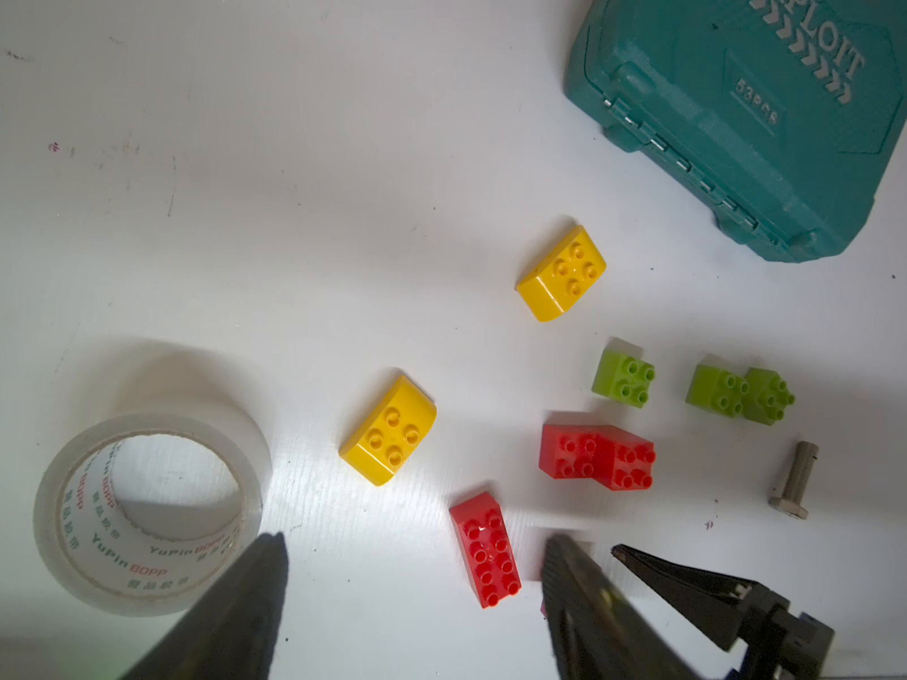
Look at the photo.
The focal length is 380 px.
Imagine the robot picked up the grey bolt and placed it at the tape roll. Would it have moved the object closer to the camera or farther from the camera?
closer
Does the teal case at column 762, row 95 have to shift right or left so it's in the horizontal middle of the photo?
left
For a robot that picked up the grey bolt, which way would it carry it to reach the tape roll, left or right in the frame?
left
